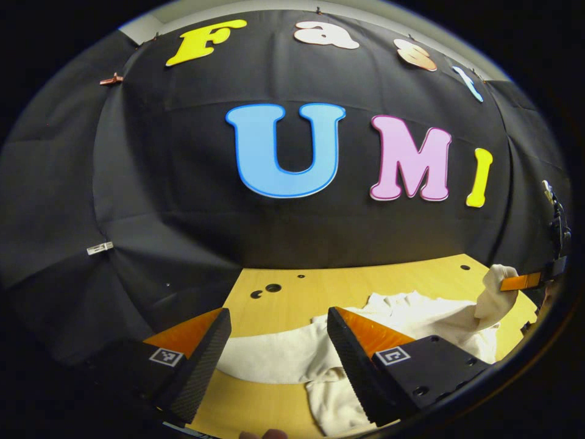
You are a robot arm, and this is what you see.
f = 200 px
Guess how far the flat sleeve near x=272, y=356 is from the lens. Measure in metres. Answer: 0.318 metres
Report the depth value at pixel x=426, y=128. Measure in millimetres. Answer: 481 millimetres
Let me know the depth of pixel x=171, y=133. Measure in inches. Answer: 17.9 inches
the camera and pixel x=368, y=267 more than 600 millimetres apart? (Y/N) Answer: Y
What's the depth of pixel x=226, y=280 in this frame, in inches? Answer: 27.1 inches
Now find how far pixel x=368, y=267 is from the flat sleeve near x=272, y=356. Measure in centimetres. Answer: 54.2 centimetres
